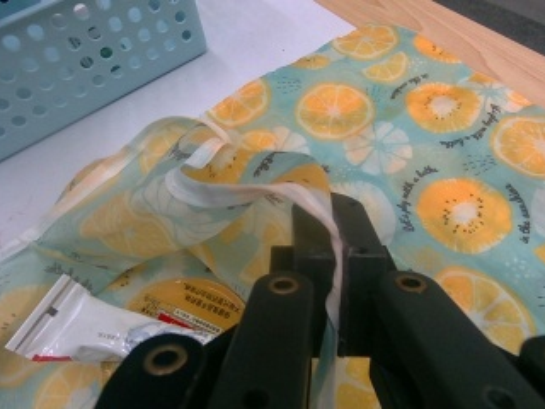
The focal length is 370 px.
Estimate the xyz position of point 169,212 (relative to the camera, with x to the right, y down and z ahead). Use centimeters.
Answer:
(-4.4, 0.3, 16.1)

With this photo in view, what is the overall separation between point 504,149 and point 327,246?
175mm

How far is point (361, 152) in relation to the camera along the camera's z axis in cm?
22.6

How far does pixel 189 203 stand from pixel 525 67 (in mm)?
278

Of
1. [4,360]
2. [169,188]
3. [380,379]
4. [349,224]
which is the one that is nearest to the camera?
[380,379]

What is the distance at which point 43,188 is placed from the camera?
0.256 meters

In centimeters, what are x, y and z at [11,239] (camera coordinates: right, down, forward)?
(-16.3, 2.2, 23.8)

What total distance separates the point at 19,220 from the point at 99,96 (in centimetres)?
10.4

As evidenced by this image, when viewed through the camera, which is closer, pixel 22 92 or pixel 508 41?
pixel 22 92

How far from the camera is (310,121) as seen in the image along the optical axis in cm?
24.6

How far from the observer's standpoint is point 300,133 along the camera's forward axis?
24.2 cm

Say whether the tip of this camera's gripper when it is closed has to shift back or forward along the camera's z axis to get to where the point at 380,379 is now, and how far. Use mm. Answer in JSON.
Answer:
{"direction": "back", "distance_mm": 39}

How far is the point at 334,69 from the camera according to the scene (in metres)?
0.267

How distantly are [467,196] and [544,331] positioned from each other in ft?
0.242

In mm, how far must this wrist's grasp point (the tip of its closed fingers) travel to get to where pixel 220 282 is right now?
86

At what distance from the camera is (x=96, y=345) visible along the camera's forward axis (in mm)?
147

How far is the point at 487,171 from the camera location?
0.664ft

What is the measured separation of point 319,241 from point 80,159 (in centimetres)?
23.2

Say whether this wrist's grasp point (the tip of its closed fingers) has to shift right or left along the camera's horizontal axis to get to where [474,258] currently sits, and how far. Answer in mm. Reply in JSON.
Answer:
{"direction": "right", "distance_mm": 87}

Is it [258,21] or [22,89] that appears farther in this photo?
[258,21]

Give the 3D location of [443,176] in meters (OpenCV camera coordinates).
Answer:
(0.098, -0.016, 0.207)

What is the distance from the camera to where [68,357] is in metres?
0.150

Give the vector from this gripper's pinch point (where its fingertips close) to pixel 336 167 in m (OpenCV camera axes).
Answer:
(0.025, -0.029, 0.112)

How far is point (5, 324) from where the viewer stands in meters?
0.171

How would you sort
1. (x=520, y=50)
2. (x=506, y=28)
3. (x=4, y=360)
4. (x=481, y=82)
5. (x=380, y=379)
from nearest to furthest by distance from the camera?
1. (x=380, y=379)
2. (x=4, y=360)
3. (x=481, y=82)
4. (x=520, y=50)
5. (x=506, y=28)

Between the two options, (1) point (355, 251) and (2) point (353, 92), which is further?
(2) point (353, 92)

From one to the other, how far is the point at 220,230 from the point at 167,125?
0.057 metres
